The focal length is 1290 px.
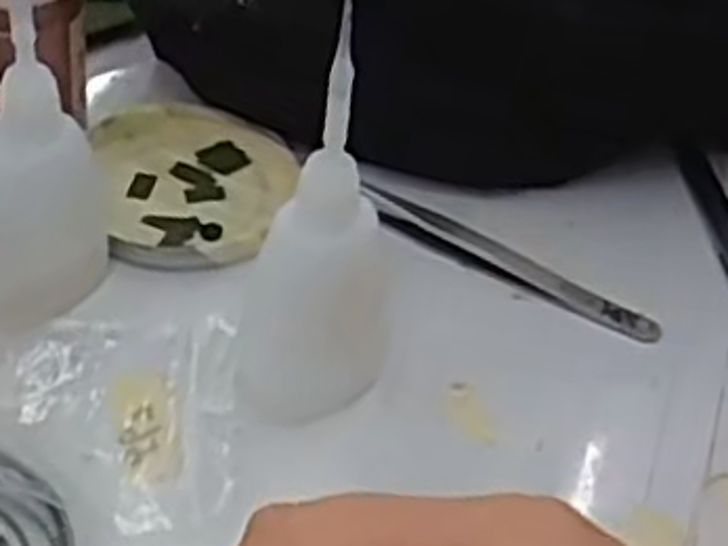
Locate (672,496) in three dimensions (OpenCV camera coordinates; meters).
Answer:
(0.087, 0.063, 0.368)

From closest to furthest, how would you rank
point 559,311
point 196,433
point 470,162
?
1. point 196,433
2. point 559,311
3. point 470,162

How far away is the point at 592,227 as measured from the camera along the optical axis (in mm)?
453

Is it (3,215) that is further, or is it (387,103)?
(387,103)

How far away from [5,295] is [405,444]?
127 mm

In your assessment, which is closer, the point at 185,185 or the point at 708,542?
the point at 708,542

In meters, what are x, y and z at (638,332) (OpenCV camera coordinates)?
(0.088, 0.019, 0.414)

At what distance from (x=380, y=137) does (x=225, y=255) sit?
0.08 meters

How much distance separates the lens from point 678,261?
1.449 feet

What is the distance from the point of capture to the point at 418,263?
429 mm

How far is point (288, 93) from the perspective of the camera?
44.8 cm

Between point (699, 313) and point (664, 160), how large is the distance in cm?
6.9

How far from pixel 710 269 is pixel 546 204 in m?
0.06

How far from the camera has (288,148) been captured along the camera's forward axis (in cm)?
45.7

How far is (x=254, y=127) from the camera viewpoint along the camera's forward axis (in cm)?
46.1

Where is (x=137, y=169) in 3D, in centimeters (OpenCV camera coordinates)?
(-8.0, -3.7, 45.2)

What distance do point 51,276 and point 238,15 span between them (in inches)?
4.49

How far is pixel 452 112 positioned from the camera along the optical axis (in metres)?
0.45

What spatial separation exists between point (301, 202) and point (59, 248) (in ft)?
0.30

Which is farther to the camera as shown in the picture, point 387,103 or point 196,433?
point 387,103

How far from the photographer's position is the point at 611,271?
0.43m

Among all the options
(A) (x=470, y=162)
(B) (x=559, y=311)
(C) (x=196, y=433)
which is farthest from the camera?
(A) (x=470, y=162)

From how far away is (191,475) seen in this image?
349mm
